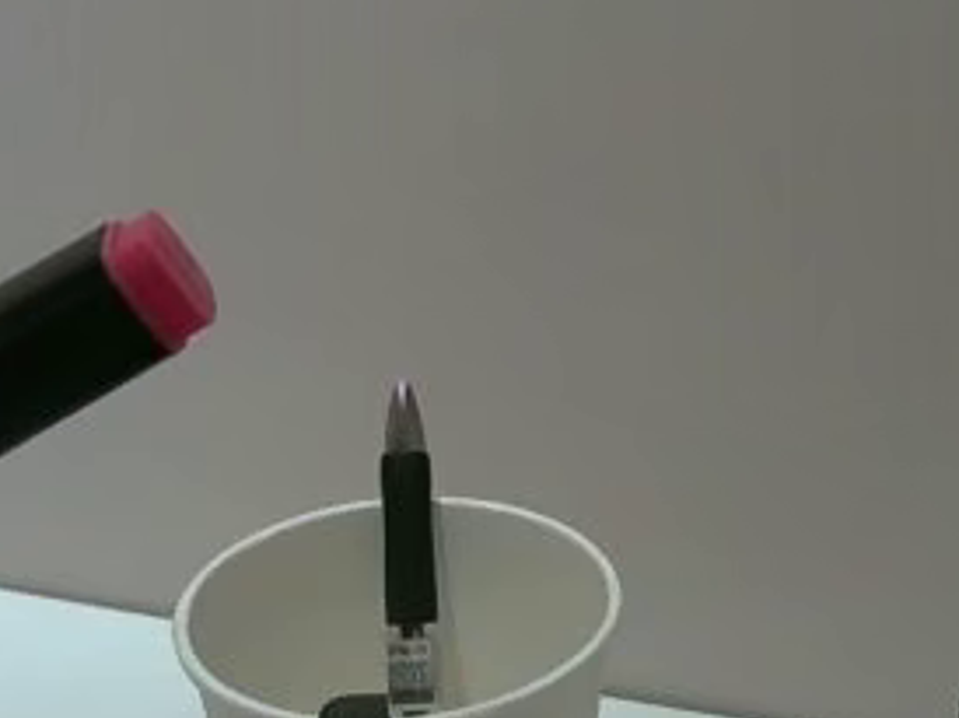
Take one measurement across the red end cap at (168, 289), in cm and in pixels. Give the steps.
Actual span ~ 1.4 cm
Endpoints: (114, 221), (199, 328)
Apparent span = sqrt((199 - 114)**2 + (328 - 221)**2) = 137 px
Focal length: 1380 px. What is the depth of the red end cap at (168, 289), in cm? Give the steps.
Distance = focal length * actual span / apparent span = 1380 * 1.4 / 137 = 14.1 cm
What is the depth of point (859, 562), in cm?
40.7
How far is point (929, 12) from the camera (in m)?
0.349
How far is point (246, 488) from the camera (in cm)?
45.8
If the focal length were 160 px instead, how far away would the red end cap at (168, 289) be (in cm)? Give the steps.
Distance = focal length * actual span / apparent span = 160 * 1.4 / 137 = 1.6 cm
